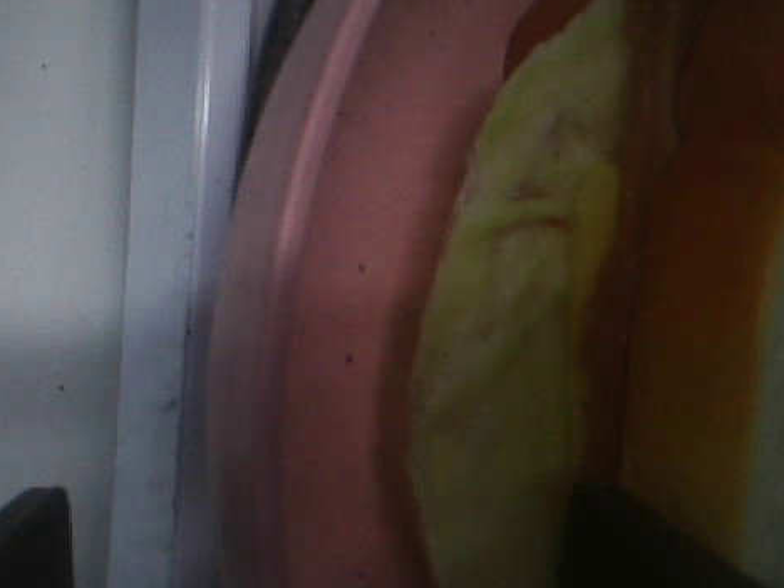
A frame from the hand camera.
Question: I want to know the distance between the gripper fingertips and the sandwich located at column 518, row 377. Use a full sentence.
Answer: Distance from the claw tips to the sandwich located at column 518, row 377 is estimated at 0.039 m.

